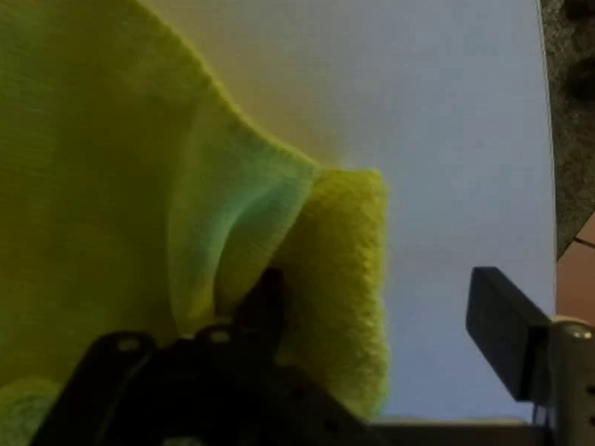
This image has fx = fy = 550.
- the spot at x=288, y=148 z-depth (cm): 13
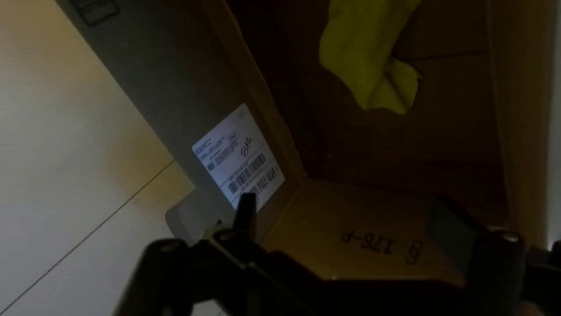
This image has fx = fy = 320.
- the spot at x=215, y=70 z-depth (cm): 41
